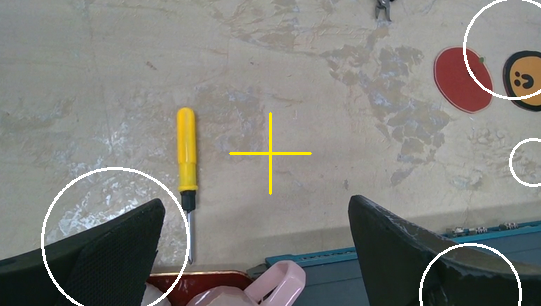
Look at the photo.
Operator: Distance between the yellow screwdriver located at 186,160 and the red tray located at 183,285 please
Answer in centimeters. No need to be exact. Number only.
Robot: 11
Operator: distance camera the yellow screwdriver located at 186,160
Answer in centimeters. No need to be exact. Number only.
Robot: 28
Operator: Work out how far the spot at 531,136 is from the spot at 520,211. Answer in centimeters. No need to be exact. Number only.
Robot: 10
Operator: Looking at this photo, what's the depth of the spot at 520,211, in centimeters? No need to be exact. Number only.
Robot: 35
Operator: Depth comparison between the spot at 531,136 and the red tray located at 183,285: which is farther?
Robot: spot at 531,136
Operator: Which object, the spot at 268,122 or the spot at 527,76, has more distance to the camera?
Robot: spot at 527,76
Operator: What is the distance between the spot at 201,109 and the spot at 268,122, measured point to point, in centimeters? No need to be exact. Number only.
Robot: 7
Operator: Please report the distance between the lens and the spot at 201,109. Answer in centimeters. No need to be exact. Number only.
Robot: 31
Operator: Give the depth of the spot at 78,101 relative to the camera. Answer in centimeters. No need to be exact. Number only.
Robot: 29
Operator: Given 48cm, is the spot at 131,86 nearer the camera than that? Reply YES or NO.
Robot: YES
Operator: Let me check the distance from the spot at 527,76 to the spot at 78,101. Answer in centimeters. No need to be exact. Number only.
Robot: 53
